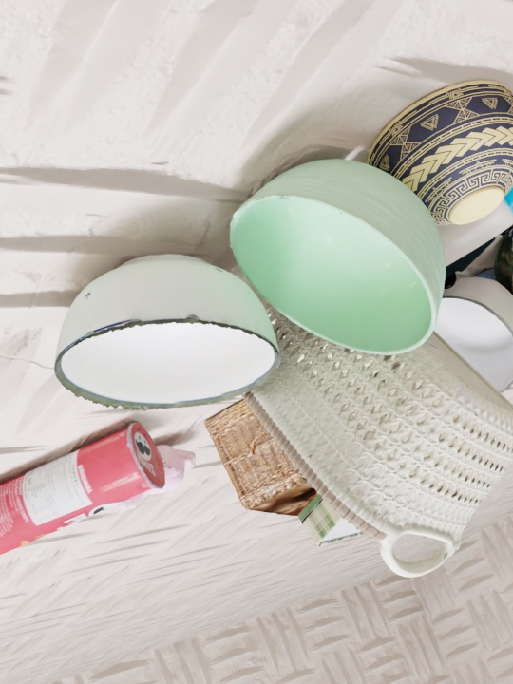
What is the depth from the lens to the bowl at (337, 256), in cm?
58.2
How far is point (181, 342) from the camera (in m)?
0.577
